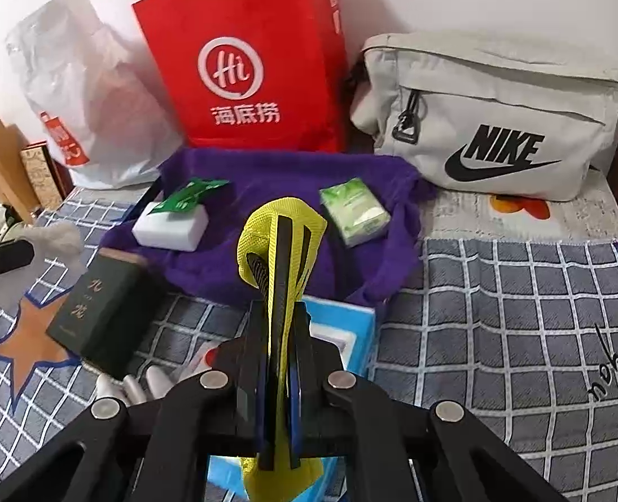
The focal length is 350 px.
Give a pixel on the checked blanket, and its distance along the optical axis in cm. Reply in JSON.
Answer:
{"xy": [524, 319], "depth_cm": 28.2}

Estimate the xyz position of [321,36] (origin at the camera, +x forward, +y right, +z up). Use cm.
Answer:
(32.3, 1.8, 22.9)

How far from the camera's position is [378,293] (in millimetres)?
279

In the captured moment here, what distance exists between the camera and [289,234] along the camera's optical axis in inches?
4.45

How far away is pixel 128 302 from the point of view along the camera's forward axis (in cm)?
30.1

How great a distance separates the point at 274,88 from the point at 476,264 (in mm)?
298

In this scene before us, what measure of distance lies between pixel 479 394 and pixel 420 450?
214 mm

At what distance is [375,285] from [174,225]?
0.230m

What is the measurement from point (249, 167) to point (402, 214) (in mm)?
221

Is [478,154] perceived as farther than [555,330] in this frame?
Yes

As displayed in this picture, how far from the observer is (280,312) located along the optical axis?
101 mm

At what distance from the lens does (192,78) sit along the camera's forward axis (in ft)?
1.268

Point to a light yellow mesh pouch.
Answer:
[281,233]

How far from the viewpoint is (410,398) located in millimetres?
258

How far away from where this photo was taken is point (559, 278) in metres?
0.296

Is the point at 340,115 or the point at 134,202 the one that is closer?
the point at 340,115

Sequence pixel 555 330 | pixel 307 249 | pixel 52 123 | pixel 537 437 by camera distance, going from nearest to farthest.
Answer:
pixel 307 249 < pixel 537 437 < pixel 555 330 < pixel 52 123

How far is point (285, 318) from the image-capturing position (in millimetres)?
101

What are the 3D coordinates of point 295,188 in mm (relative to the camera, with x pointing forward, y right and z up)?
(434, -17, 79)
